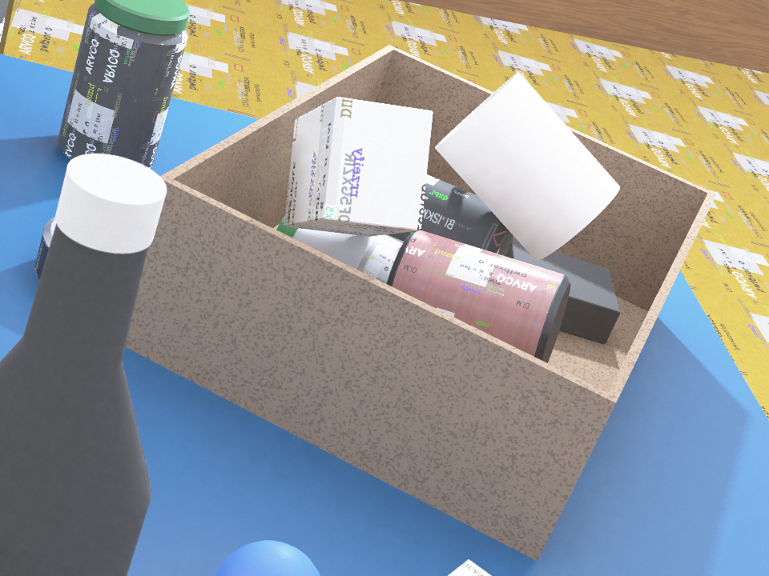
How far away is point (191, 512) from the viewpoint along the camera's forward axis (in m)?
0.766

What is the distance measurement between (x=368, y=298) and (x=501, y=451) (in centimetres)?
11.9

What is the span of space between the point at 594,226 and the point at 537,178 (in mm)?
212

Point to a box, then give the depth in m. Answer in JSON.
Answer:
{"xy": [359, 168], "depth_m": 0.857}

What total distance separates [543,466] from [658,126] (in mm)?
3389

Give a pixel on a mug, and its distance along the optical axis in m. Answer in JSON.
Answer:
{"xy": [529, 168], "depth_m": 0.962}

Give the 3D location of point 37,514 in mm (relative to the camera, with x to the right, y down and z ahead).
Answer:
(-109, 71, 434)

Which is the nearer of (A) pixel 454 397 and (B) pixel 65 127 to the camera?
(A) pixel 454 397

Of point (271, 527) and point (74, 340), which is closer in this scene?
point (74, 340)

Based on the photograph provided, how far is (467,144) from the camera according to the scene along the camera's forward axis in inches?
38.07

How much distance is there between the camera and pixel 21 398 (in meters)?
0.431

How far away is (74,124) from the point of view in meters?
1.053

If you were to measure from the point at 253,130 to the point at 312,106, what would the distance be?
0.104m

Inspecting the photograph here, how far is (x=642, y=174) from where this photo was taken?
3.710ft

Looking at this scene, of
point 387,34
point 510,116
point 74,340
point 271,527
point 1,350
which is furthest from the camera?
point 387,34

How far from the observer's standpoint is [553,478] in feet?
2.644

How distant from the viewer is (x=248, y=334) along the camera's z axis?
0.845 metres

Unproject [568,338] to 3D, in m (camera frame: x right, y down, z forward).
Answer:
(0.144, 0.039, 1.083)

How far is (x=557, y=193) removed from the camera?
3.163 ft
